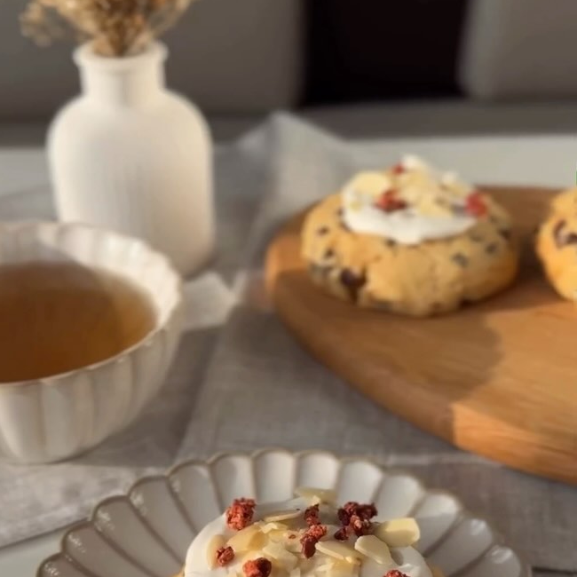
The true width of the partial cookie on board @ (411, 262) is 96 mm.
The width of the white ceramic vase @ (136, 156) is 80 mm.
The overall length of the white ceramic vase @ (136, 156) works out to 120 mm.
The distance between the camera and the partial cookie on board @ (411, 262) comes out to 715 mm.
